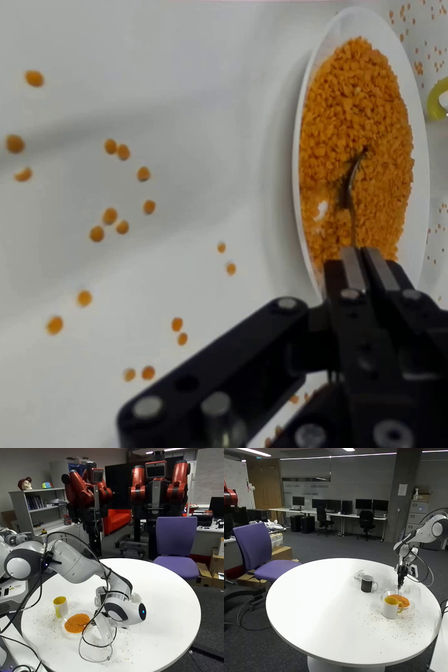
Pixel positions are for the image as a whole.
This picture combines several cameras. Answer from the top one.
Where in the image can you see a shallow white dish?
[416, 208]

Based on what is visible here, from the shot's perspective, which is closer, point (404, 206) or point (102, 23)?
point (102, 23)

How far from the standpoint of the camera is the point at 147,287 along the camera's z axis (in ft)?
0.464

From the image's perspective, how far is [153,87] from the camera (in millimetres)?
142

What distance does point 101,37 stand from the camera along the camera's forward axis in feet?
0.423

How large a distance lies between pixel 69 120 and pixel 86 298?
0.050 m

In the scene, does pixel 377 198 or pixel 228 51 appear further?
pixel 377 198

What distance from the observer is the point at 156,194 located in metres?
0.144

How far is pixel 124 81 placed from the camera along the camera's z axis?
13.5 centimetres

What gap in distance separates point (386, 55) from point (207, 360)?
0.766 ft

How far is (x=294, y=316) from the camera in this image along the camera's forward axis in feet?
0.379

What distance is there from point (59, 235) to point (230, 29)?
0.104 m

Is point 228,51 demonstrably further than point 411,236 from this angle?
No

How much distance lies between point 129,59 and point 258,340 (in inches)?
3.67

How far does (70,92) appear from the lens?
0.122 metres

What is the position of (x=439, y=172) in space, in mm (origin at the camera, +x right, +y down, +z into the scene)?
(177, -43, 331)

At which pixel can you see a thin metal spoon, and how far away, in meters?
(352, 214), 0.224 meters

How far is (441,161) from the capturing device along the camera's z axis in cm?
32.6

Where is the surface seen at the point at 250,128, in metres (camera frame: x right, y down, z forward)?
(0.012, -0.040, 0.179)
